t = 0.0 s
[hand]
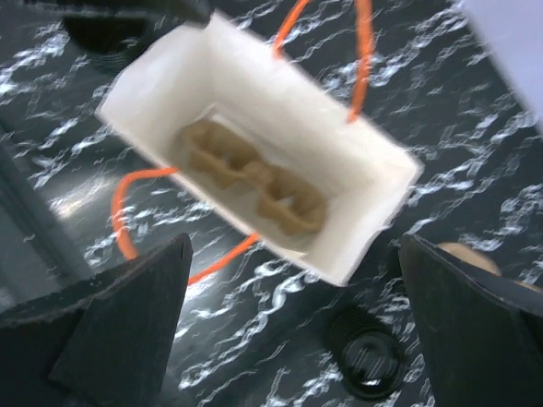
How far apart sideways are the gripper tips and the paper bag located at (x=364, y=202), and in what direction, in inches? Looks like 2.6 inches to the right.
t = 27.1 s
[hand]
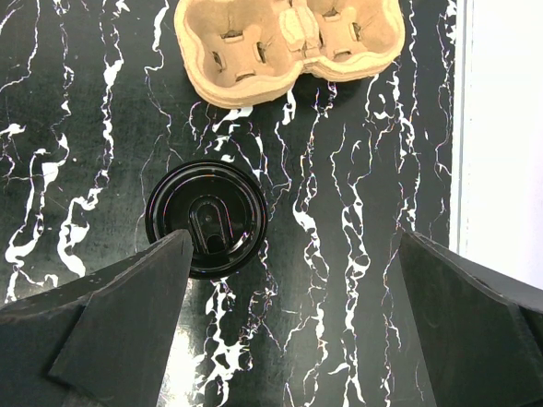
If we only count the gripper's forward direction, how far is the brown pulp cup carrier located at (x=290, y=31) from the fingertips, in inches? Roughly 9.4 inches ahead of the tips.
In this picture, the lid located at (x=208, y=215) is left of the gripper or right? Going by the photo, left.
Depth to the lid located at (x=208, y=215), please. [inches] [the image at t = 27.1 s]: Roughly 11.2 inches.
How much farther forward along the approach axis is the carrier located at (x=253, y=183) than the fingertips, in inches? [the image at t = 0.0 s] Around 8.8 inches to go.
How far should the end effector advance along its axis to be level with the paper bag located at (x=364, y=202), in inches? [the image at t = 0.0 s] Roughly 5.3 inches.
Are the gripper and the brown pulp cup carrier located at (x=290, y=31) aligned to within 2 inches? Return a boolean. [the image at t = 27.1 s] True
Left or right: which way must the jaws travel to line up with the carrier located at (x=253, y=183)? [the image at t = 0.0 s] Should be left.
